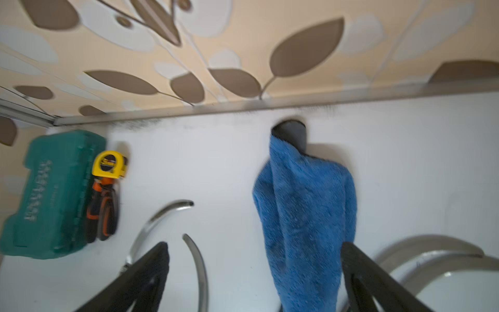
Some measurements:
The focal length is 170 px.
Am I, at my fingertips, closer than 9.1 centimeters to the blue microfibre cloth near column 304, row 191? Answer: nope
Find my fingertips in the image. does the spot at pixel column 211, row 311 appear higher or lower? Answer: lower
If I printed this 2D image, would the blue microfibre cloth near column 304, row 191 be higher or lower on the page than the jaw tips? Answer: higher
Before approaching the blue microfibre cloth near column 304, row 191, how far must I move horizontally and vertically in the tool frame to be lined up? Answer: right by 7.1 centimeters and down by 7.0 centimeters
